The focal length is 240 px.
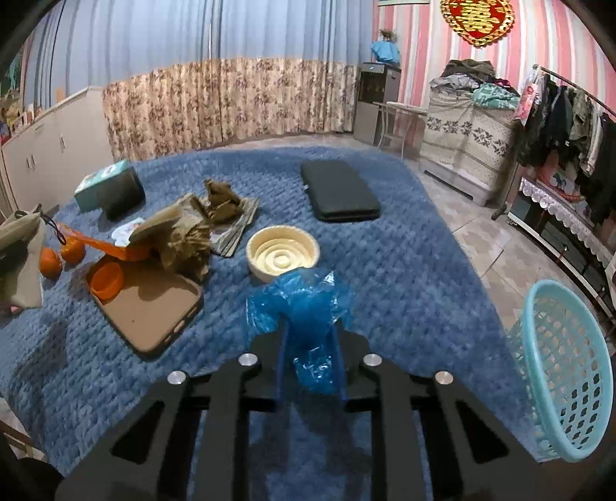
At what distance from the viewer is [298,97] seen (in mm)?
2253

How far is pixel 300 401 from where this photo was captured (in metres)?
0.123

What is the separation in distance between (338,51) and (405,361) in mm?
3039

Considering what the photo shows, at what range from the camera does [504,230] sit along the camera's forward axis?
1297 mm

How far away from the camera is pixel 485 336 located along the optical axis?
154mm

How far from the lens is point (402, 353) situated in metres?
0.147

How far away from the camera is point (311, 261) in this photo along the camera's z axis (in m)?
0.199

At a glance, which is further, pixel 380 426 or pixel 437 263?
pixel 437 263

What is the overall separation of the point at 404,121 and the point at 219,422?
2781 millimetres

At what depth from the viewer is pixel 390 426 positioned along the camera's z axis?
4.7cm

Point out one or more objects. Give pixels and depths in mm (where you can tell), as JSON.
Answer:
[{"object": "blue blanket", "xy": [385, 251], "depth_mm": 228}, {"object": "light blue basket", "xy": [569, 370]}]

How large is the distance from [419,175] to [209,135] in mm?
2042

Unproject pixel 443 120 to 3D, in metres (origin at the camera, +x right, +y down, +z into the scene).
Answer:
(1.115, -1.091, 1.515)

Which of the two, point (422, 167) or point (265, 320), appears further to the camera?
point (422, 167)

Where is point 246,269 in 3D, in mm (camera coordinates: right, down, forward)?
(-55, 15, 202)

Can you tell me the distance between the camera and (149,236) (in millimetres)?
177

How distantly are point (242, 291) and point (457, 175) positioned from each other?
202.9 cm

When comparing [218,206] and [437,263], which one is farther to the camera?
[218,206]
